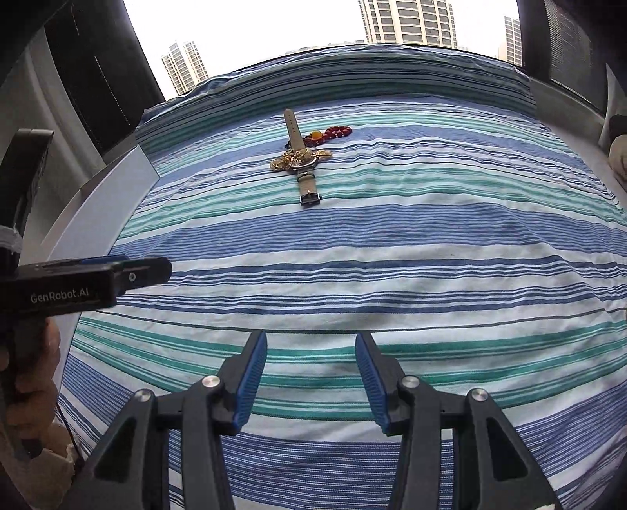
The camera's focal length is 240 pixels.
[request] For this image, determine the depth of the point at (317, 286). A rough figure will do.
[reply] Close to 18 centimetres.
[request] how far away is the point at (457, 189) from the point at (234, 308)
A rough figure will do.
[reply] I get 25 centimetres.
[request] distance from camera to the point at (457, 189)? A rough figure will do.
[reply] Its depth is about 21 centimetres.
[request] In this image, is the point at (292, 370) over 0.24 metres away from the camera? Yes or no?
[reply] no
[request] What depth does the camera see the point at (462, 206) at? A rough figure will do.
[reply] Estimated at 19 centimetres.
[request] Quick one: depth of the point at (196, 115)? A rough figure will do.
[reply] I'd say 50 centimetres.
